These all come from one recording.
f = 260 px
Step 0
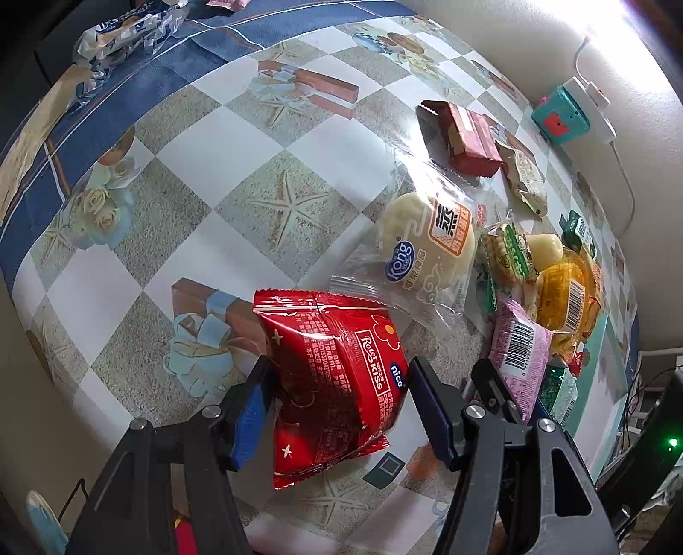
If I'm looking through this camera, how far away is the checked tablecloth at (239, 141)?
14.1 cm
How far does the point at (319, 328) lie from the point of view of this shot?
9.7 cm
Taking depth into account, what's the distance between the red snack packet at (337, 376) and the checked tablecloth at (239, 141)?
15.3 cm
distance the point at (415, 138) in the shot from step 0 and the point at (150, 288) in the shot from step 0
21.6 cm
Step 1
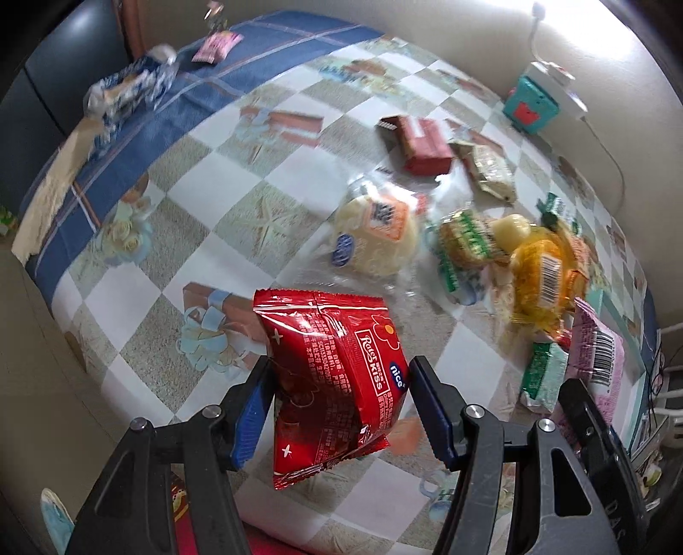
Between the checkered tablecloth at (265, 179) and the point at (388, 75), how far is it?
25.8 cm
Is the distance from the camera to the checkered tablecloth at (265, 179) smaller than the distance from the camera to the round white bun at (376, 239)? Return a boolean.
False
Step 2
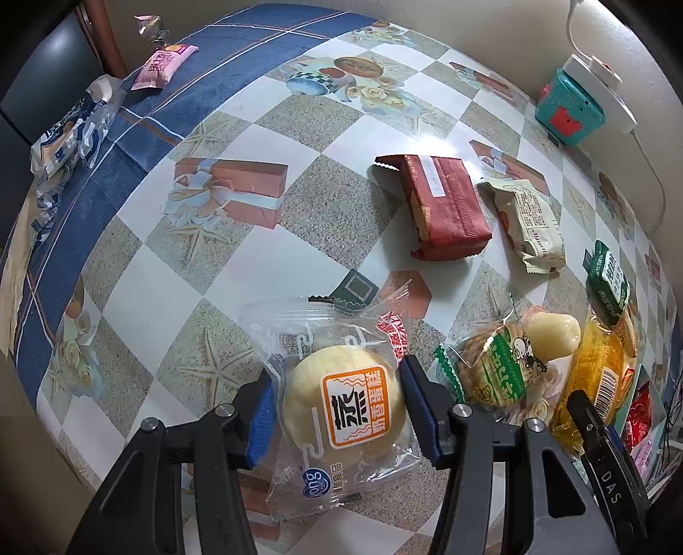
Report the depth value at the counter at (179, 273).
14.0 cm
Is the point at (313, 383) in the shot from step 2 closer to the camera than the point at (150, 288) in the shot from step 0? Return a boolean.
True
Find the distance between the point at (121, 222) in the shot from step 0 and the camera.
11.5 cm
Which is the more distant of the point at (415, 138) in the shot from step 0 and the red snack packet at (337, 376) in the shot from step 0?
The point at (415, 138) in the shot from step 0
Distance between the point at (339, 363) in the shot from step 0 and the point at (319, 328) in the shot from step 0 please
1.5 cm
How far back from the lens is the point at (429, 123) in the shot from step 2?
18.2 cm
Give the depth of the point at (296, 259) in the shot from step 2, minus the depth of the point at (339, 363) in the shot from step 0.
5.3 cm
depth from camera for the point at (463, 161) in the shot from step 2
17.6 cm
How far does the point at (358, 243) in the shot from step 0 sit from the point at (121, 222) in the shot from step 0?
15.3 cm
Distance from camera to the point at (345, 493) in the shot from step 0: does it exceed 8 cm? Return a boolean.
True
